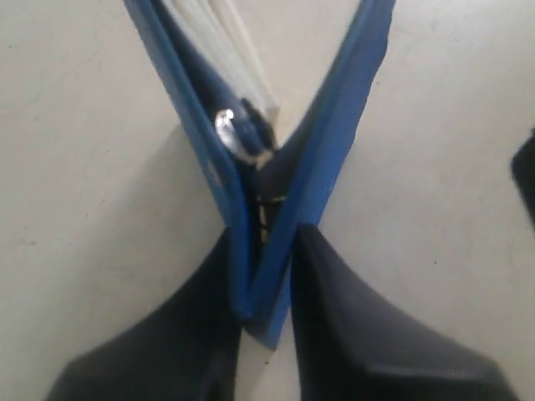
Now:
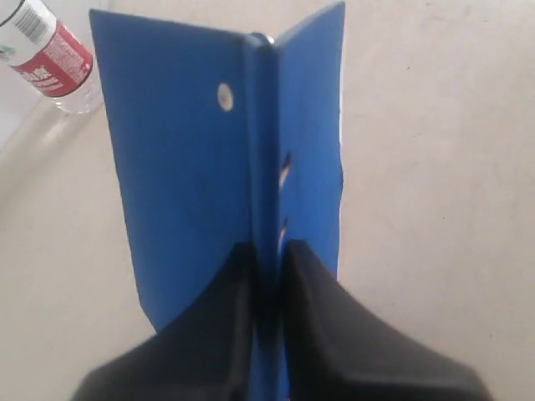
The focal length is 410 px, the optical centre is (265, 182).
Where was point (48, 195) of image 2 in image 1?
out of view
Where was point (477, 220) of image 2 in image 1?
[466, 256]
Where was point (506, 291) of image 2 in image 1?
[508, 349]
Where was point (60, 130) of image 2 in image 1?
out of view
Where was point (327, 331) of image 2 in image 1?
on the gripper
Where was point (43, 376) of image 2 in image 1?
out of view
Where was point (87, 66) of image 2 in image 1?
out of view
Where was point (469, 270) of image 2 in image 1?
[463, 322]
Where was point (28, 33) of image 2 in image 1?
out of view
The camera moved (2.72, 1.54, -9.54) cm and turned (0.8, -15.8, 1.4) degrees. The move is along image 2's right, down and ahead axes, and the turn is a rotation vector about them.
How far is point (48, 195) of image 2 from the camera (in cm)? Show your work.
Match in image 1: out of view, so can't triangulate
Depth by eye: about 42.7 cm
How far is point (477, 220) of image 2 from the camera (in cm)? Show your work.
Match in image 1: (466, 256)
Lens distortion: small
With the camera's turn undone = (466, 256) rotated by (-0.8, 15.8, -1.4) degrees = (636, 270)
Shift in x = 636 - 477 = 159 px
Pixels from centre = 636 - 265 = 371 px
Depth = (focal length * move right - pixels from centre * move ahead) / shift = (410 * 2.72 - 371 * (-9.54)) / 159 = (1115.2 - (-3539.34)) / 159 = 4654.54 / 159 = 29.3 cm
